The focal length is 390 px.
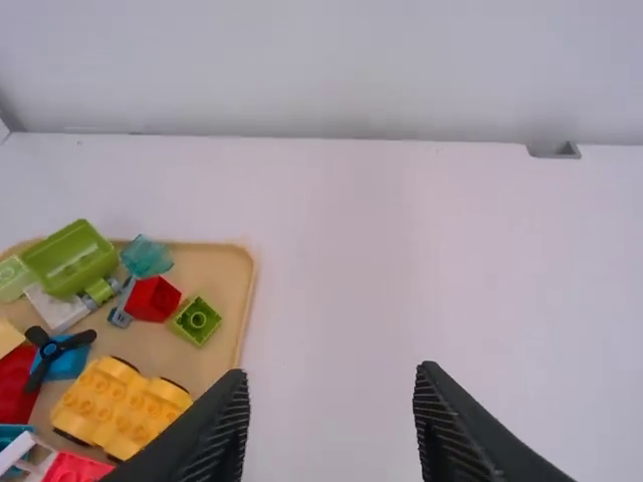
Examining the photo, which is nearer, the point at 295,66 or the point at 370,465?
the point at 370,465

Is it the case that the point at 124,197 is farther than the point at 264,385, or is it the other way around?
the point at 124,197

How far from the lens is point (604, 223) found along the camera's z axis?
0.43 m

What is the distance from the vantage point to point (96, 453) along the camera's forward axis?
0.29 meters

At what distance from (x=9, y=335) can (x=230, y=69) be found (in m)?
0.37

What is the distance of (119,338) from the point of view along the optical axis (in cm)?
34.5

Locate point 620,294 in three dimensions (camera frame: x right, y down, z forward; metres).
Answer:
(0.276, 0.048, 0.370)

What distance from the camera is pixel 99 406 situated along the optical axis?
283mm

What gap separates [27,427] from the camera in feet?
0.95

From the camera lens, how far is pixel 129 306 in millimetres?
341

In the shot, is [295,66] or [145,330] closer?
[145,330]

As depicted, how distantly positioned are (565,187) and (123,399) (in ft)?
1.66

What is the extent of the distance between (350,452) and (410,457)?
0.145ft

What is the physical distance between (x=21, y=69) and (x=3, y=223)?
21.7 centimetres

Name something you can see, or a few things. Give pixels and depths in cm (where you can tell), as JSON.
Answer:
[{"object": "red brick", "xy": [79, 468]}, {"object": "wooden tray", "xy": [216, 263], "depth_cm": 39.5}]

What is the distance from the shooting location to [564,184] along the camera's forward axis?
1.546ft

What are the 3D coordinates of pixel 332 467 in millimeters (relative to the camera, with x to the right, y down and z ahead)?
(1, 161, 282)

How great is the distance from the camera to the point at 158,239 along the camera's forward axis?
0.42 meters
